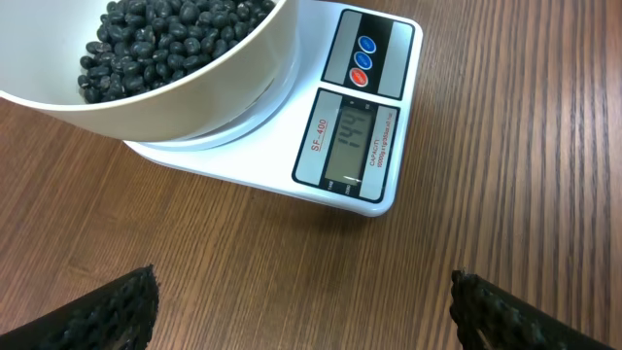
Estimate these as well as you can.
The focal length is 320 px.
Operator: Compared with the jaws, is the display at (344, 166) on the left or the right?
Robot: right
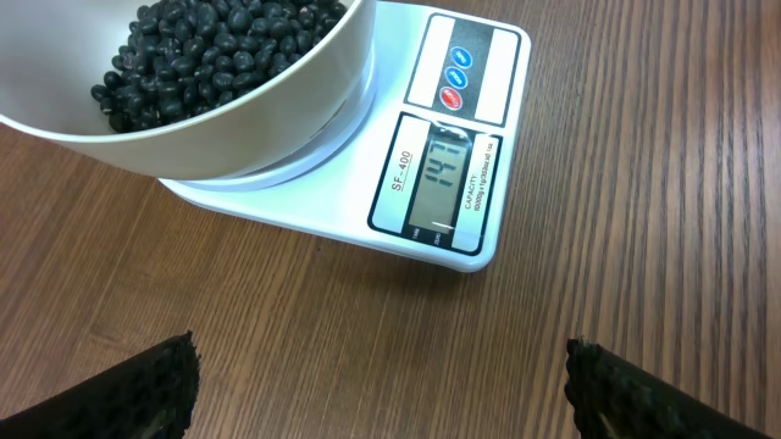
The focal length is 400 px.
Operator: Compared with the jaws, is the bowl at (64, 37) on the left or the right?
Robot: left
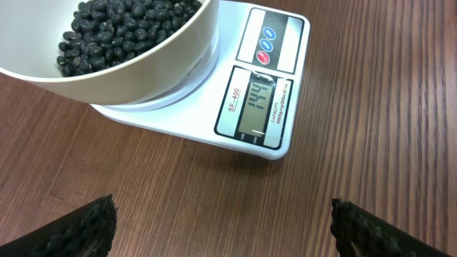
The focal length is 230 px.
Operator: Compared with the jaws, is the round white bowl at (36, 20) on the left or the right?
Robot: left
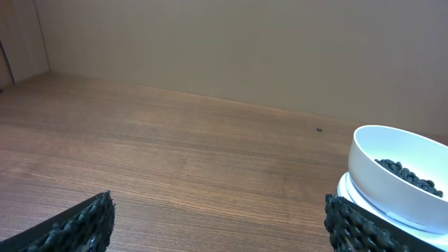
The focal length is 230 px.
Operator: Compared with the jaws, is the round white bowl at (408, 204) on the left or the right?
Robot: right
